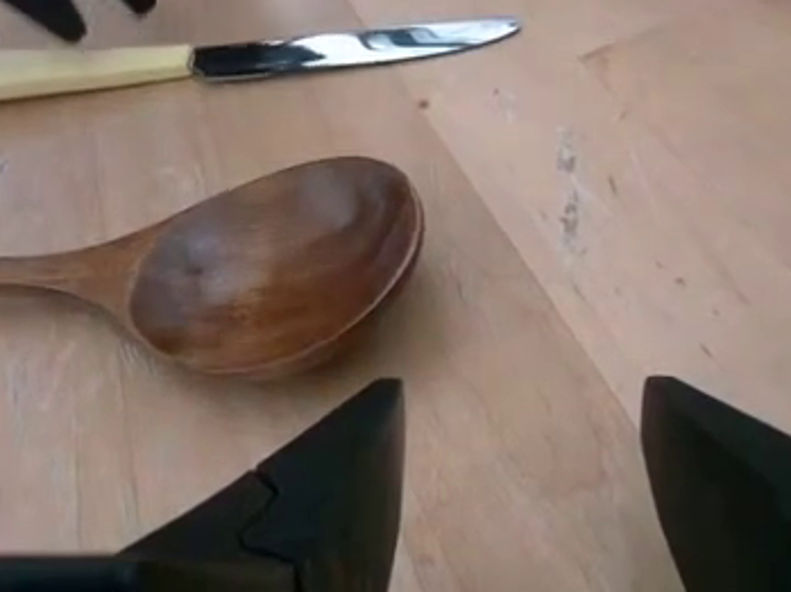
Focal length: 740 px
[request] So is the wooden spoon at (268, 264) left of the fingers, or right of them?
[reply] left
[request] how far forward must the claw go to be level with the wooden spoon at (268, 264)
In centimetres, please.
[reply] 4.7
